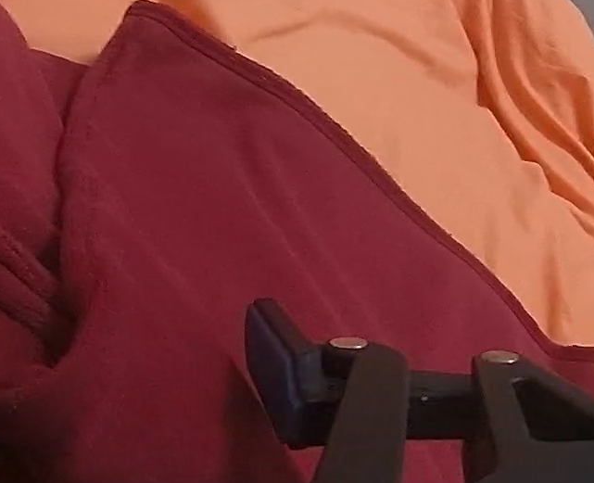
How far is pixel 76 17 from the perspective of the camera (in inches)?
12.23

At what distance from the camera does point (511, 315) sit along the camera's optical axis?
0.373 m

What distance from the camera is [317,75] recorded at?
47.4 centimetres

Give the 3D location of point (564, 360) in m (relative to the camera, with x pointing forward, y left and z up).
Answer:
(0.430, -0.178, -0.081)

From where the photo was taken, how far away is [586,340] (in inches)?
20.64

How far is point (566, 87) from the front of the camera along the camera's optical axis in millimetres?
836

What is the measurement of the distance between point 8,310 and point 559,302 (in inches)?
19.16

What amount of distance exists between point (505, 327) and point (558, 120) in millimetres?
555

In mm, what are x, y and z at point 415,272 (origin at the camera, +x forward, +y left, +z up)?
(312, -54, -14)

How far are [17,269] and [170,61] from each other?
164 mm

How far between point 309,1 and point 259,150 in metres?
0.305

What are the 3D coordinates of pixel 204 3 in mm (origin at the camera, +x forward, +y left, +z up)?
(354, 48, 127)

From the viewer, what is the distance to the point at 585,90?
0.838 m

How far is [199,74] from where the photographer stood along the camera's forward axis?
27.6 cm

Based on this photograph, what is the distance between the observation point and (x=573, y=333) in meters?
0.517

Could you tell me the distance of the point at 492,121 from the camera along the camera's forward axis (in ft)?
2.503

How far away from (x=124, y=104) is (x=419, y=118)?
371mm
